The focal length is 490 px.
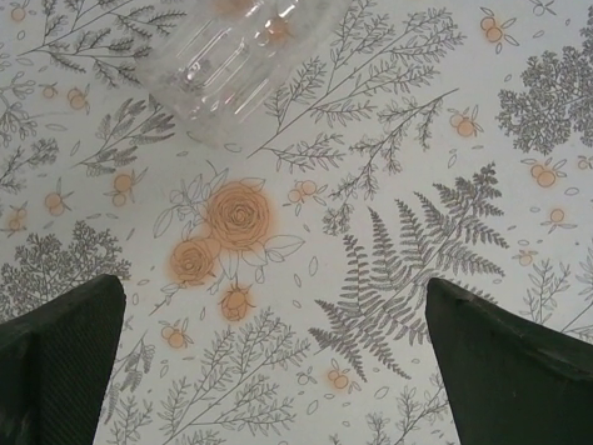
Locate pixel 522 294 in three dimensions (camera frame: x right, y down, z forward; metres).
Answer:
(0.143, 0.046, 0.318)

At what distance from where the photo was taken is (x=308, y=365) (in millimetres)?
316

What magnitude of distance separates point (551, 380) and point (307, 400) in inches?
10.06

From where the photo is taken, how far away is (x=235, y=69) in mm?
311

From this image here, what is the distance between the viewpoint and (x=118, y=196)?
12.24 inches

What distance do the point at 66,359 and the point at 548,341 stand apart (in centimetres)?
10.1

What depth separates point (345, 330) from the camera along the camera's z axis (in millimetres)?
316

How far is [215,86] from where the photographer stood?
1.019 feet

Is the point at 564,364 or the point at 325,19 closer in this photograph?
the point at 564,364

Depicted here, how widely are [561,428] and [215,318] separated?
0.839 feet

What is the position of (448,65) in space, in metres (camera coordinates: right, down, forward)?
(0.095, -0.099, 0.314)

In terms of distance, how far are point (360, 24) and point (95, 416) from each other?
0.27 m

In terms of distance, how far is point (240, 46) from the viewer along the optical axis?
31.1cm

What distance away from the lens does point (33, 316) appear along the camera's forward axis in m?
0.11

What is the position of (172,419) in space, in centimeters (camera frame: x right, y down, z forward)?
(-8.2, 12.9, 31.5)

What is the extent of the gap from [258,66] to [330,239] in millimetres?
119

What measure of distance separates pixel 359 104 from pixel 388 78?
24 mm

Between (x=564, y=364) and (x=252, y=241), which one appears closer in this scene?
(x=564, y=364)

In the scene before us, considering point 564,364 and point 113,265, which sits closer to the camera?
point 564,364

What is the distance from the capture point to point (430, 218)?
316 millimetres

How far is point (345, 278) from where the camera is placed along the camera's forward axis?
1.035ft
